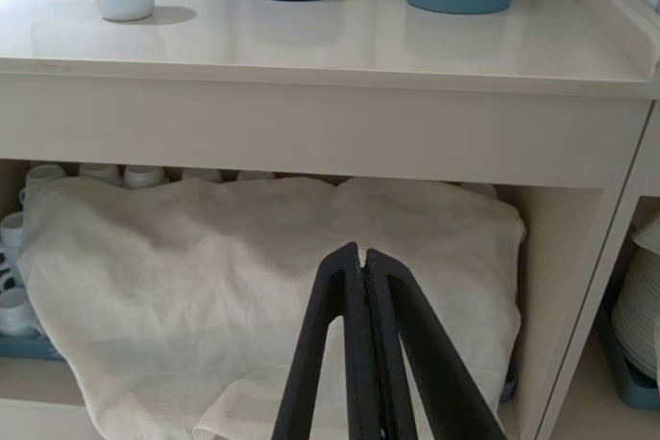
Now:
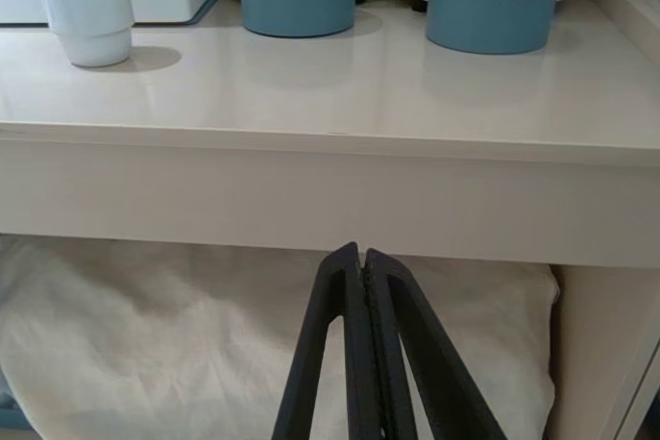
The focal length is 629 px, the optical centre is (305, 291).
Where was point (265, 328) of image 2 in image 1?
[266, 260]
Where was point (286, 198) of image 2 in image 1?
[286, 126]
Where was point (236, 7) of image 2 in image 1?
out of view
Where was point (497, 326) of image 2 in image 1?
[470, 260]
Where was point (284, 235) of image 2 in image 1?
[284, 159]
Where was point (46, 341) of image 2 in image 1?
[71, 275]
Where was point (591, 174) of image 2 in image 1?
[534, 103]
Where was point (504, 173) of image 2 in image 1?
[464, 102]
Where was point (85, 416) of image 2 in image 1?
[104, 342]
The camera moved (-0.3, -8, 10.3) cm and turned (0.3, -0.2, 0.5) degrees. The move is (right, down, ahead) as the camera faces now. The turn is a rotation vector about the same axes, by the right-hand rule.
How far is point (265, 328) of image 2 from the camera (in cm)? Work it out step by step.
Same point in image 1: (266, 260)
Lens distortion: small
With the camera's turn undone = (266, 260) rotated by (-0.3, 0.2, -0.5) degrees = (268, 264)
Parallax in y = 264 - 328 = -64 px
Pixels from centre = 264 - 291 = -27 px
Depth = (focal length * move down - pixels from centre * move ahead) / parallax = (629 * (-8) - (-27) * 10.3) / (-64) = (-5032 - (-278.1)) / (-64) = -4753.9 / (-64) = 74.3 cm
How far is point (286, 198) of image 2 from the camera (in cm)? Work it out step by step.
Same point in image 1: (286, 126)
Lens distortion: small
With the camera's turn undone = (286, 126) rotated by (-0.3, 0.2, -0.5) degrees = (287, 130)
Parallax in y = 130 - 198 = -68 px
Pixels from centre = 130 - 291 = -161 px
Depth = (focal length * move down - pixels from centre * move ahead) / parallax = (629 * (-8) - (-161) * 10.3) / (-68) = (-5032 - (-1658.3)) / (-68) = -3373.7 / (-68) = 49.6 cm
